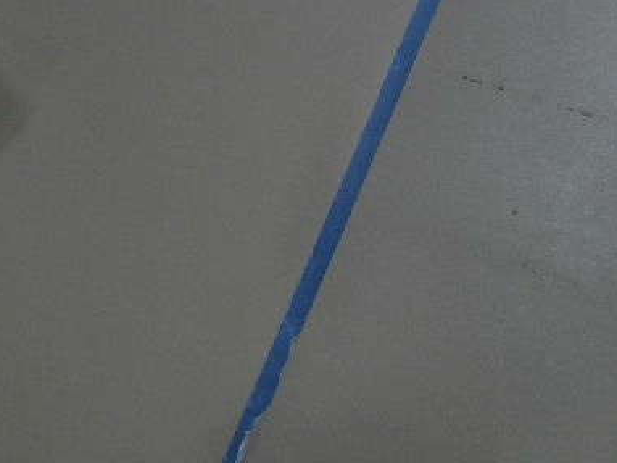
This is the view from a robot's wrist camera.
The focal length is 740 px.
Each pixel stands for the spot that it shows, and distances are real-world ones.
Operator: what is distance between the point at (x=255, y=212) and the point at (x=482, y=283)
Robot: 112mm
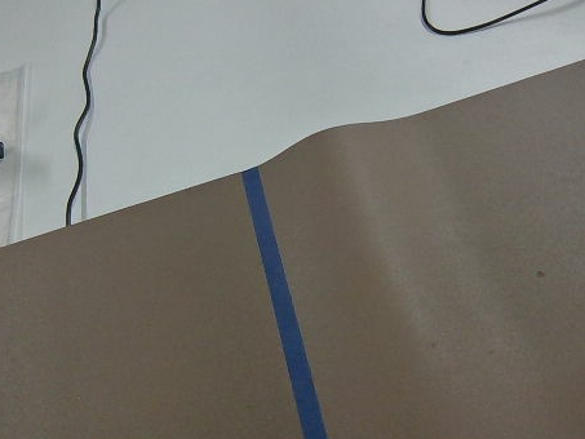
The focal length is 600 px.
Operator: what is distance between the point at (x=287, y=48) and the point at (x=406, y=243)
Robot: 314mm
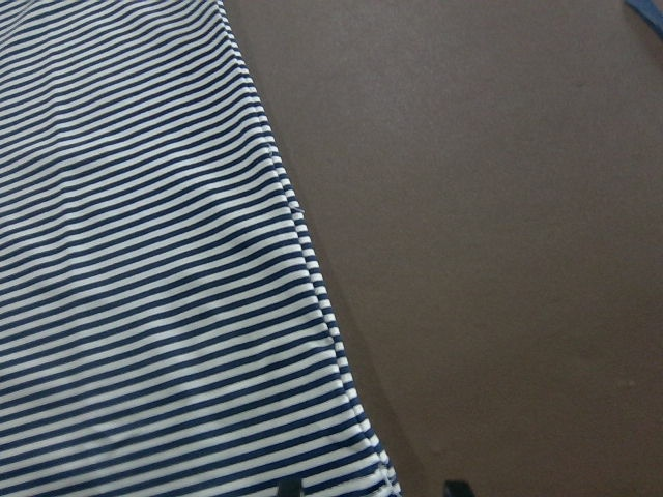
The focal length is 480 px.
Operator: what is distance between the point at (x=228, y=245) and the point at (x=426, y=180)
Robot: 96mm
